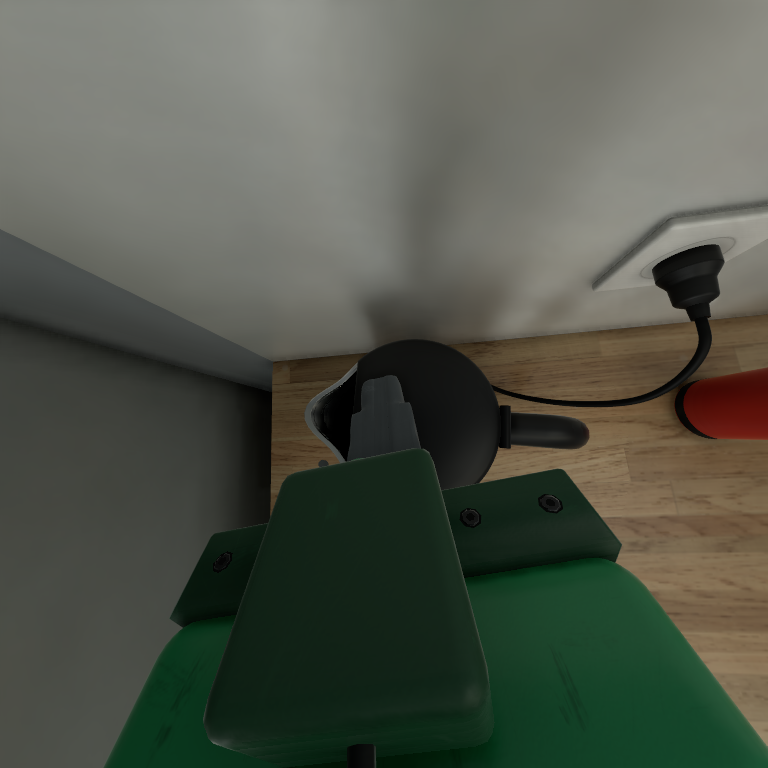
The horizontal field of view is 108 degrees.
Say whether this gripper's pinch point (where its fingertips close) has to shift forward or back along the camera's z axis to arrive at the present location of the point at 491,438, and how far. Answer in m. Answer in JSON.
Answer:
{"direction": "forward", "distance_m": 0.021}

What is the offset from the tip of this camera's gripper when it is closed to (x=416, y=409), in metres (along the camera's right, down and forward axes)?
(0.021, 0.009, 0.026)

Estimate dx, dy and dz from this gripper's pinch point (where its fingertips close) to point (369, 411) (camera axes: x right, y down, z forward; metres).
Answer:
(-0.007, 0.004, -0.034)

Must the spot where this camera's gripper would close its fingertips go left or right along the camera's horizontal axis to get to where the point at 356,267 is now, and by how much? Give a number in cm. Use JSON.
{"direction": "left", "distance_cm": 2.2}

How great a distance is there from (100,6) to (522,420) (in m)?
0.25

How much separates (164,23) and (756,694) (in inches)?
27.44

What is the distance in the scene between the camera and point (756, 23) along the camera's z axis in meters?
0.09

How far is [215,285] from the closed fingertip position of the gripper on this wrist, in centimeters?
17.8

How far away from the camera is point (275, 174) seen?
13.5 centimetres

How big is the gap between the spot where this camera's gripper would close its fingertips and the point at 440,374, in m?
0.05

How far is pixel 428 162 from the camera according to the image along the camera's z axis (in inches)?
5.25

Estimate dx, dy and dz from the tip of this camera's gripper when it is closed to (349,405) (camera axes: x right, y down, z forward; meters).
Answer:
(-0.035, 0.013, 0.115)

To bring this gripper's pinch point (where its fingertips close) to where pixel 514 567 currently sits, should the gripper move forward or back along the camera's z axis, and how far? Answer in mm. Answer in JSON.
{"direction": "back", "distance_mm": 104}

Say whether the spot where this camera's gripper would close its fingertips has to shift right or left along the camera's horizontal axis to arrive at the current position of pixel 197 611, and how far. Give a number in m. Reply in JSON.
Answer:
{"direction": "left", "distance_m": 0.041}

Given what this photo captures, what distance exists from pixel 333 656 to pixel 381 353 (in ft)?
0.58

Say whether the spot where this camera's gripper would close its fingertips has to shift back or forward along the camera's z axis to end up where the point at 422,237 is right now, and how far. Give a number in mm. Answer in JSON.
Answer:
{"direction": "forward", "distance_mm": 26}

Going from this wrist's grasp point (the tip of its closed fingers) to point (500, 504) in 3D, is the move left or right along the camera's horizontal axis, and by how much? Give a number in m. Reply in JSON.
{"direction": "right", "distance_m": 0.026}

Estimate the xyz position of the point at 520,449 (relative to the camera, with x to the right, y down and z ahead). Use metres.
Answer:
(0.188, 0.090, 0.379)

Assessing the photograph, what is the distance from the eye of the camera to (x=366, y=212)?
16.1 cm

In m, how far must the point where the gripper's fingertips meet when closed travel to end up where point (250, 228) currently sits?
0.13
